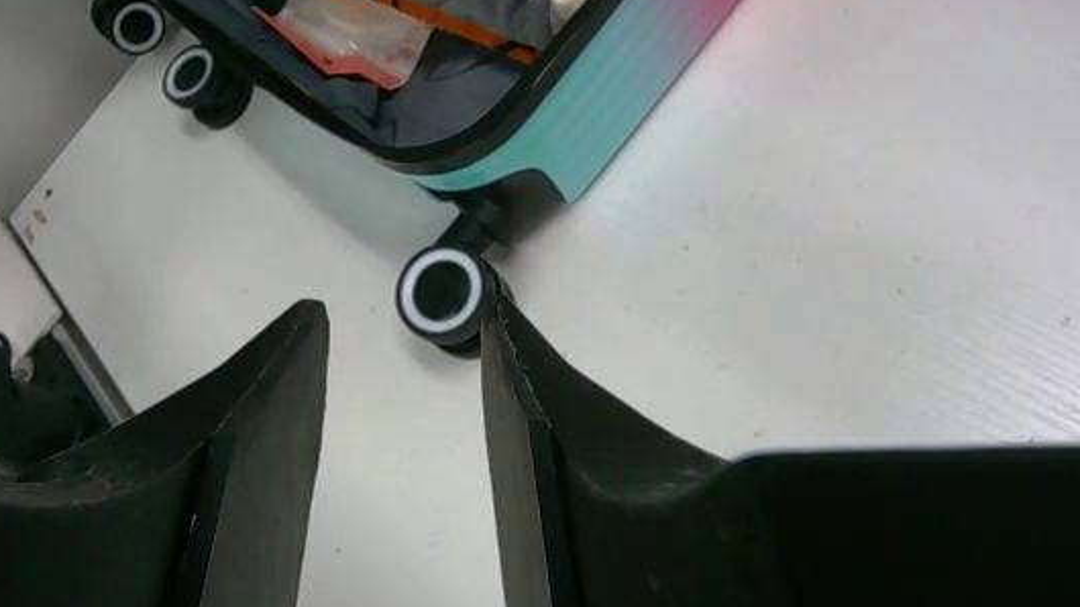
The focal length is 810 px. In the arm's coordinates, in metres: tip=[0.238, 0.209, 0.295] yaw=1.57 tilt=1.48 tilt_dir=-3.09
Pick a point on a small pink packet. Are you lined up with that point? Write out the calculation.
Small pink packet: pixel (337, 31)
Where the gripper would land if lowered straight down: (717, 561)
Offset right in the image ≈ -0.179 m
Offset up in the image ≈ 0.355 m
Image right, in the arm's axes = (cos(yaw), sin(yaw)) = (cos(1.57), sin(1.57)) = (0.001, 1.000)
Image up, in the arm's axes = (-sin(yaw), cos(yaw)) = (-1.000, 0.001)
Move = offset right × image right + offset up × image up = -0.179 × (0.001, 1.000) + 0.355 × (-1.000, 0.001) = (-0.355, -0.179) m
Goal = tip + move = (0.238, 0.209) + (-0.355, -0.179) = (-0.117, 0.030) m
Length of the move = √((-0.355)² + (-0.179)²) = 0.398 m
Lined up (within 0.02 m)? 0.398 ≥ 0.02, so no
